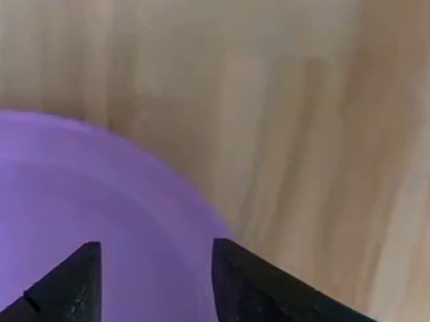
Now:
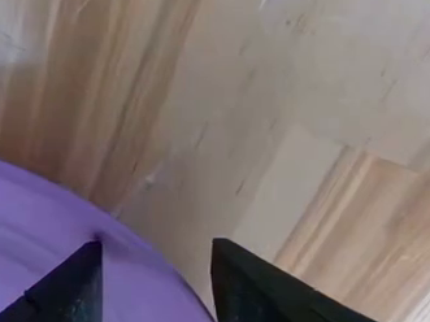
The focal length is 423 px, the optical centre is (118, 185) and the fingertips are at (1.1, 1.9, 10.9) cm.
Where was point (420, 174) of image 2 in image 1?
[345, 66]
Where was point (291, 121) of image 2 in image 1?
[225, 53]
